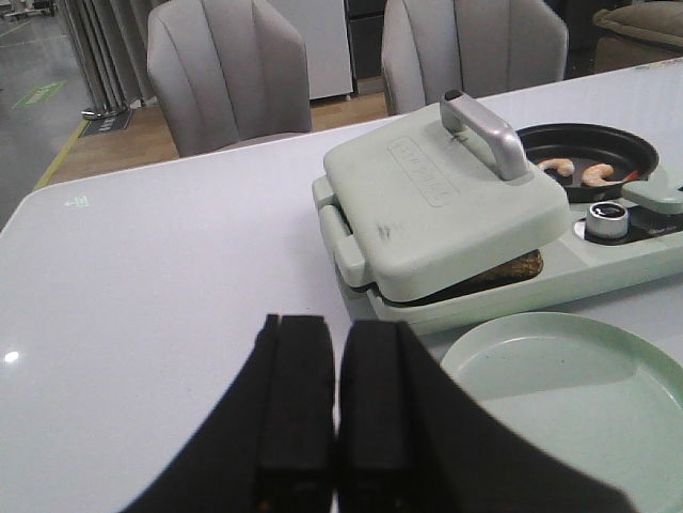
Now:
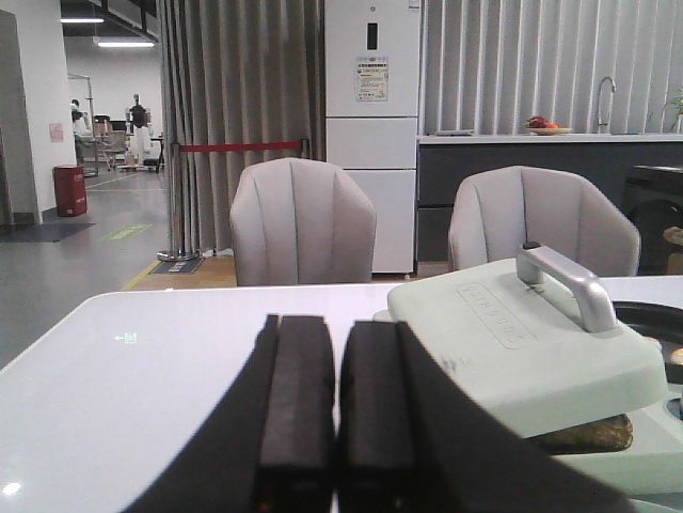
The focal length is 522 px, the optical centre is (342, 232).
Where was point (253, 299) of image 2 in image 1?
[194, 171]
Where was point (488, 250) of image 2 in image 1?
[422, 68]
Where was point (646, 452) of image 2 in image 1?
[553, 275]
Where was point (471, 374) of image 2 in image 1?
[403, 238]
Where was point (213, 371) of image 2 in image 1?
[171, 254]
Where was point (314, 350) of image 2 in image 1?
on the gripper
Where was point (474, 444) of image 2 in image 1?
on the gripper
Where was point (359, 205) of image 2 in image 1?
[284, 36]
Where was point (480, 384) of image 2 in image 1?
[411, 246]
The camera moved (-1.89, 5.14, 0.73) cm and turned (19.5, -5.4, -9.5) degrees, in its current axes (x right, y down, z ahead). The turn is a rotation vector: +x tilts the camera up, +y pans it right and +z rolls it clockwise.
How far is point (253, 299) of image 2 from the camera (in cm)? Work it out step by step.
In image 1: (194, 171)
Lens distortion: small
Without the rotation = (194, 171) rotated by (-19.5, 5.4, 9.5) degrees = (242, 330)
Shift in y = 330 − 299 = 31 px
Pixels from centre = 330 − 232 = 98 px
Depth = (focal length × move down − pixels from centre × move ahead) ÷ shift = (522 × 5.14 − 98 × 0.73) ÷ 31 = (2683.08 − 71.54) ÷ 31 = 2611.54 ÷ 31 = 84.2 cm
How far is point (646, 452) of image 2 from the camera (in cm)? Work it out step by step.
In image 1: (553, 275)
Lens distortion: small
Without the rotation = (553, 275) rotated by (-19.5, 5.4, 9.5) degrees = (612, 519)
Shift in y = 519 − 452 = 67 px
Pixels from centre = 519 − 232 = 287 px
Depth = (focal length × move down − pixels from centre × move ahead) ÷ shift = (522 × 5.14 − 287 × 0.73) ÷ 67 = (2683.08 − 209.51) ÷ 67 = 2473.57 ÷ 67 = 36.9 cm
